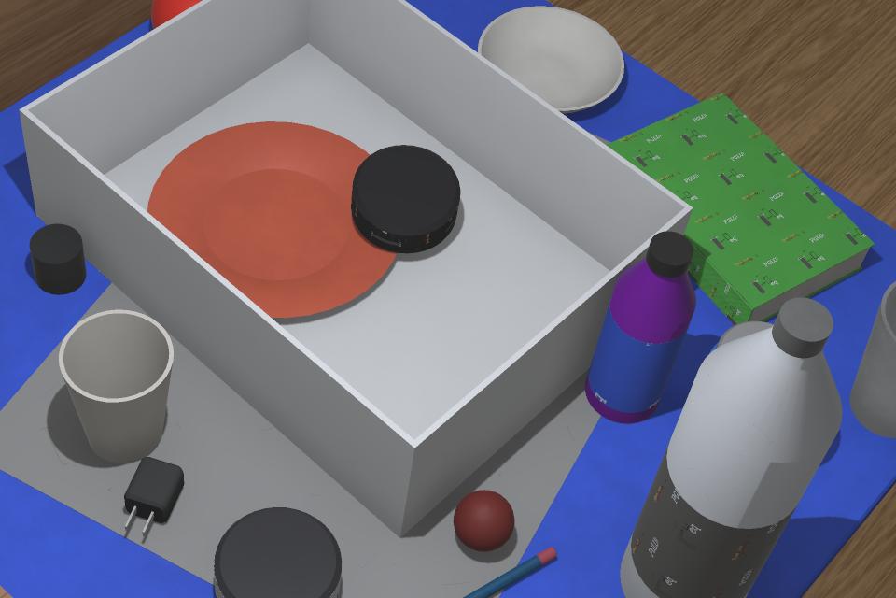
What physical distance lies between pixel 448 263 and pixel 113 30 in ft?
1.662

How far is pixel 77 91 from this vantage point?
118.2 centimetres

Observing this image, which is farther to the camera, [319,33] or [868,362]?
[319,33]

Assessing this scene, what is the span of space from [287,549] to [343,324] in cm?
21.7

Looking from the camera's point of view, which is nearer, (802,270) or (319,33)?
(802,270)

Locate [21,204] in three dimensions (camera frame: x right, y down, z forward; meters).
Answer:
(-0.340, -0.075, 1.251)

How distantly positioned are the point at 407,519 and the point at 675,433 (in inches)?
8.63

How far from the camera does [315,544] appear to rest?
3.465ft

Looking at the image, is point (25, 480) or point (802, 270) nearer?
point (25, 480)

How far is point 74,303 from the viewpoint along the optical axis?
47.18 inches

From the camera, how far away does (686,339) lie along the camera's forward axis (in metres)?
1.238

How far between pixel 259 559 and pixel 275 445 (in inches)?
4.58

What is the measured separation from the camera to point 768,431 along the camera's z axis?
890mm

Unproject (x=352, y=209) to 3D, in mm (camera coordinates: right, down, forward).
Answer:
(-76, -70, 1241)

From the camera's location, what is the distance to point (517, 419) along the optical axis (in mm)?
1146

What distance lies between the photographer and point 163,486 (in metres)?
1.081

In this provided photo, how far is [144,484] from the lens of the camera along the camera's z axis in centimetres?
108.0
